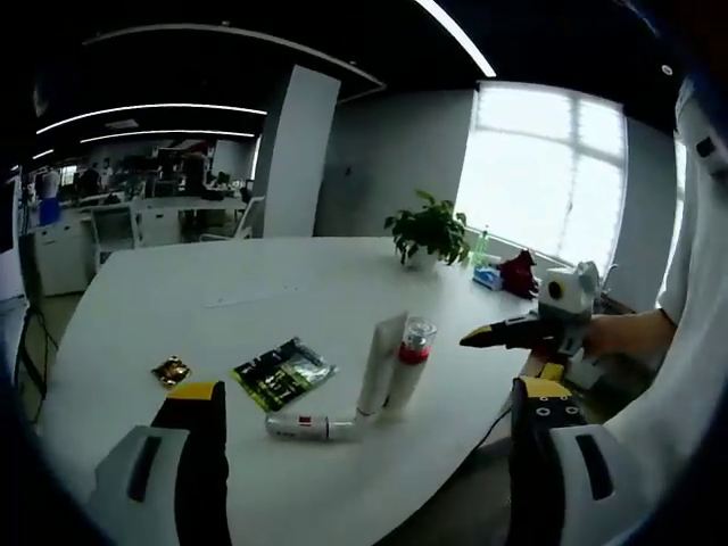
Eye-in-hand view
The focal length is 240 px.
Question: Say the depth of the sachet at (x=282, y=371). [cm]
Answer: 37.2 centimeters

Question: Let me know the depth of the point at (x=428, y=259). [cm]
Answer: 104.8 centimeters

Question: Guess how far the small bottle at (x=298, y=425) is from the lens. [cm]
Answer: 25.5 centimeters

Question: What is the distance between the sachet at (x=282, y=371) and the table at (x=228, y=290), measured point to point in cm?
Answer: 35.3 centimeters

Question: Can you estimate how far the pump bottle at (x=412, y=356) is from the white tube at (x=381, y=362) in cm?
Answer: 4.9 centimeters

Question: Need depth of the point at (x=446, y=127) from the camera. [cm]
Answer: 230.6 centimeters

